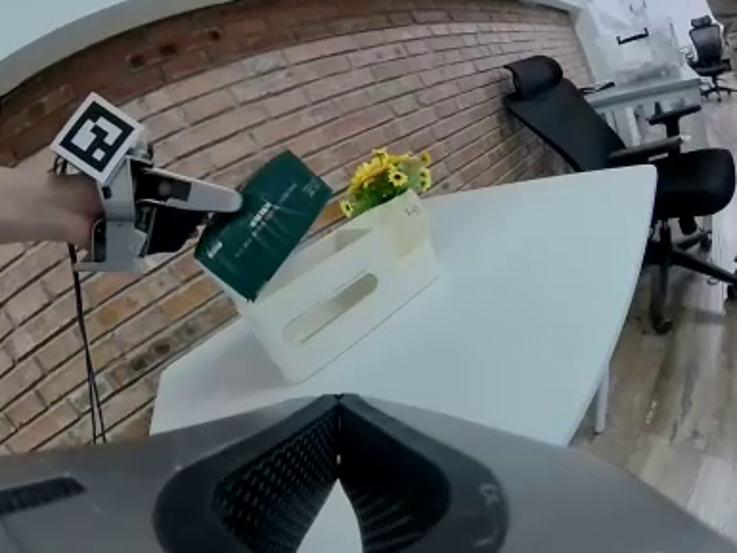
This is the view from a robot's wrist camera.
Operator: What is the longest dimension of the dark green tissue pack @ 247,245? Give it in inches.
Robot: Around 6.1 inches
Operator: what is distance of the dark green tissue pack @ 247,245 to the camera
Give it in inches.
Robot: Around 11.8 inches
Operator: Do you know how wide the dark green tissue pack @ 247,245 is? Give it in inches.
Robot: Around 3.0 inches
